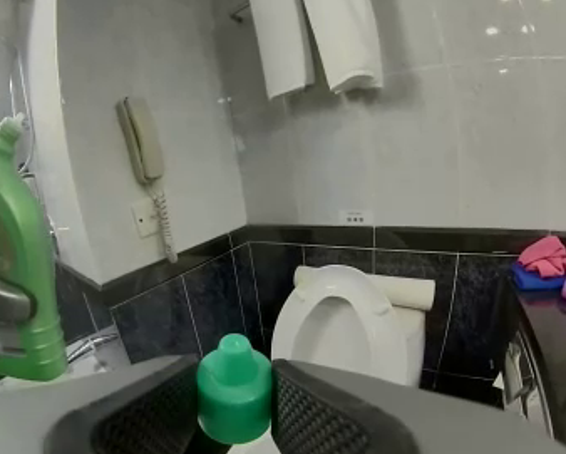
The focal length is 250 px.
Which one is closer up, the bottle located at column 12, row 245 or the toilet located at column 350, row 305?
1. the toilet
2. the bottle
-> 2.
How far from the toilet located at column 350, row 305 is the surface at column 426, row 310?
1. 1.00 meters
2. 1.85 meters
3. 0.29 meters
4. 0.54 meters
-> 3.
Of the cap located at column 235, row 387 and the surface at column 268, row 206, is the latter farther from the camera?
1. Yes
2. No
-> 1.
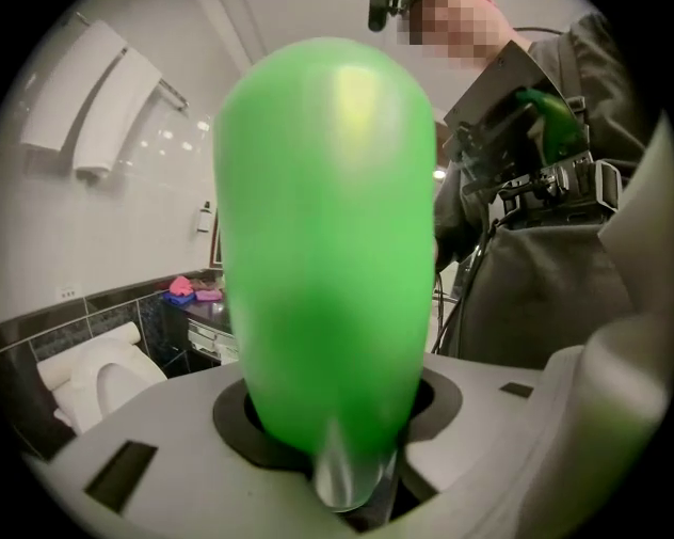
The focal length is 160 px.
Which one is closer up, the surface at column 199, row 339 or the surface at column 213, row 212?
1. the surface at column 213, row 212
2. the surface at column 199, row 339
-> 2.
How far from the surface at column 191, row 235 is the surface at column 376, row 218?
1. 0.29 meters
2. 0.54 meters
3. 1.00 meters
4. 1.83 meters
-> 3.
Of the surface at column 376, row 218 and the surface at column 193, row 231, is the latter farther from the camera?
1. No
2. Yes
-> 2.
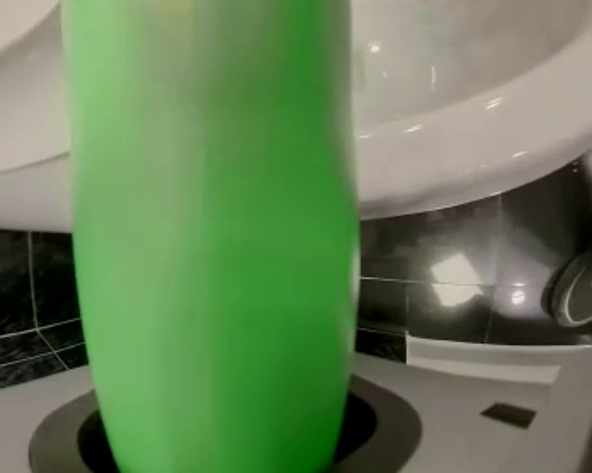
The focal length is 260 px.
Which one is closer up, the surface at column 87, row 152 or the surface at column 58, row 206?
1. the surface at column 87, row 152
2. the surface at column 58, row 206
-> 1.
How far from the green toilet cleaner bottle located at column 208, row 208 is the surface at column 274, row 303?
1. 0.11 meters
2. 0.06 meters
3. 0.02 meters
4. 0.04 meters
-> 3.
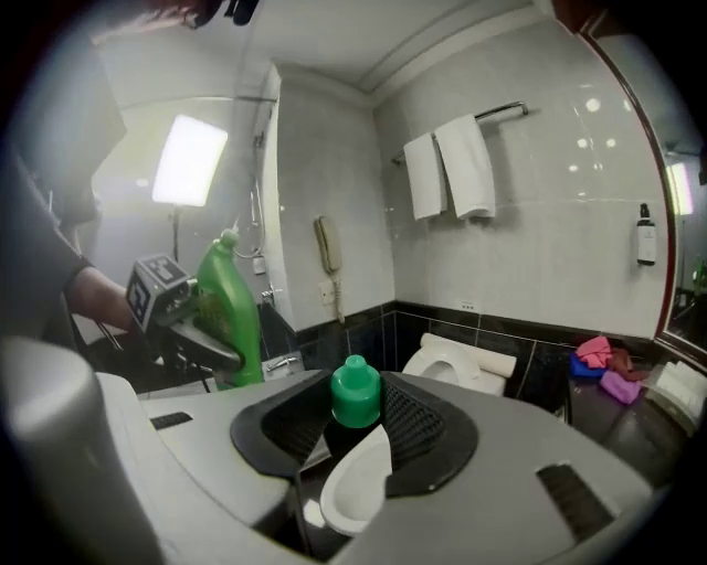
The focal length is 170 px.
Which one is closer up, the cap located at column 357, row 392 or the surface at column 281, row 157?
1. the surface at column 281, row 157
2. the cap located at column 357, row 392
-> 2.
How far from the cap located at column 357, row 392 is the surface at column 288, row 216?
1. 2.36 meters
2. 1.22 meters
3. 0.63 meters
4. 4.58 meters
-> 3.
